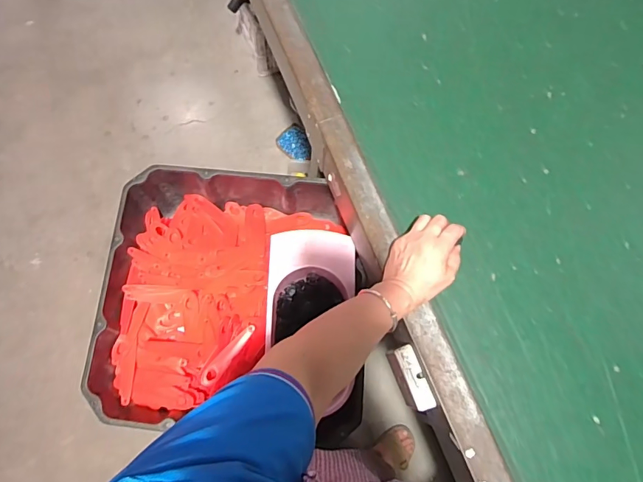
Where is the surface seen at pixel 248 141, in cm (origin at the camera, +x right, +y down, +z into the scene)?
(-27.1, -36.5, 155.6)

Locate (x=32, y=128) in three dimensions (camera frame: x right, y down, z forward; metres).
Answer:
(-1.017, -0.396, 1.438)

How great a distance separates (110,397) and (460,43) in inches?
32.70

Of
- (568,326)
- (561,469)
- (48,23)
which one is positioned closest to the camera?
(561,469)

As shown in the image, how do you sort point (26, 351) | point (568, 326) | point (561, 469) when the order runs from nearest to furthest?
1. point (561, 469)
2. point (568, 326)
3. point (26, 351)

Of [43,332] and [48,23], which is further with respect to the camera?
[48,23]

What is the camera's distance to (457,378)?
590 millimetres

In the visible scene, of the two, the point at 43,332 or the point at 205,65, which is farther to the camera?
the point at 205,65

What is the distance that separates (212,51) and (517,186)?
54.05 inches

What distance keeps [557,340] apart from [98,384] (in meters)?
0.70

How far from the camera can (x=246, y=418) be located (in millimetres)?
294

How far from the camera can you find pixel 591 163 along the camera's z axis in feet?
2.33

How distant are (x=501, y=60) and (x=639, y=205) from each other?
31.1 centimetres

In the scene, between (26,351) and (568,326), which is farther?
(26,351)

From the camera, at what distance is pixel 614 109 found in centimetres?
74.2

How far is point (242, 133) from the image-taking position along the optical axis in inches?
61.74

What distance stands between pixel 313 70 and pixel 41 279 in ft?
3.84

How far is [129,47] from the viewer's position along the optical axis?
1.56m

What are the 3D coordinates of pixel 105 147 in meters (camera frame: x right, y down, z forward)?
(-0.762, -0.329, 1.462)

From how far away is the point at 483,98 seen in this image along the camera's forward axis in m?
0.72

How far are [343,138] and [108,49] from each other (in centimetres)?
130.6

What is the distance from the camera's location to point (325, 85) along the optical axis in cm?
70.4

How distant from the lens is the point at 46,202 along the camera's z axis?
4.529 ft
